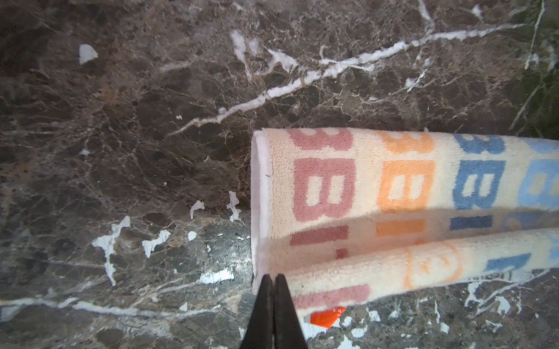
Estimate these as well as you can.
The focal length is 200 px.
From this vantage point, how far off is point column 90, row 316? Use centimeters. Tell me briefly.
13.1 cm from the camera.
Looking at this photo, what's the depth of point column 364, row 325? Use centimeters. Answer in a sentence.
The depth is 17.3 cm.
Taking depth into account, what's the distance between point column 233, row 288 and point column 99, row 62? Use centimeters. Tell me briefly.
Approximately 15.9 cm.
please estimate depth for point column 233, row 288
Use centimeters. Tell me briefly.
Roughly 14.6 cm from the viewpoint.
